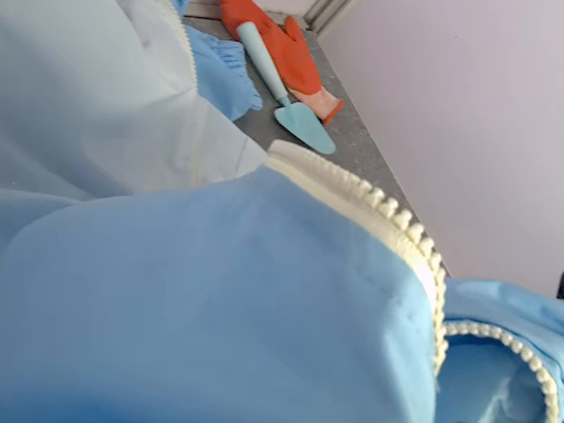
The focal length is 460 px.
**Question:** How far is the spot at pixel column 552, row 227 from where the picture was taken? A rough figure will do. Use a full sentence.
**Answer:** The spot at pixel column 552, row 227 appears at a camera distance of 653 millimeters.

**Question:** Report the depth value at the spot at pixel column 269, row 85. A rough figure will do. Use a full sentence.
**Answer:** The camera is separated from the spot at pixel column 269, row 85 by 661 millimeters.

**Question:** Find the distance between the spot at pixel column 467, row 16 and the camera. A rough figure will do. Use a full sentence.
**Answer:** Seen from the camera, the spot at pixel column 467, row 16 lies at a depth of 660 millimeters.

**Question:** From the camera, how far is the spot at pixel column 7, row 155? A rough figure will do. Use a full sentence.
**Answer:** The distance from the camera to the spot at pixel column 7, row 155 is 339 millimeters.

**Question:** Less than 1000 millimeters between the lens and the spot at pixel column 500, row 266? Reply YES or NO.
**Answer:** YES

